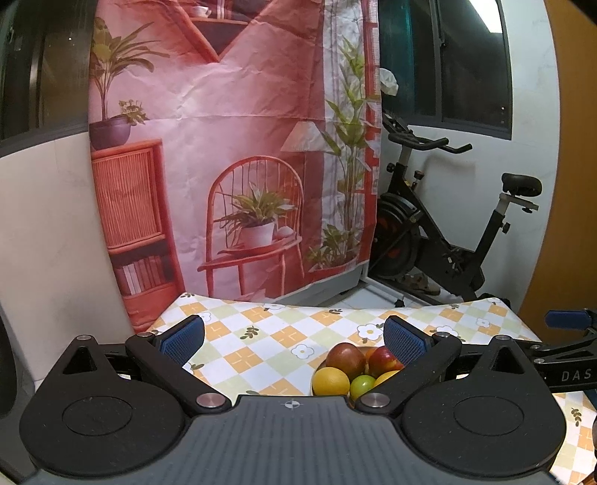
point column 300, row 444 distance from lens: 4.7 cm.
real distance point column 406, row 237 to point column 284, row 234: 71.2 cm.
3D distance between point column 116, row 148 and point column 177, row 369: 76.6 cm.
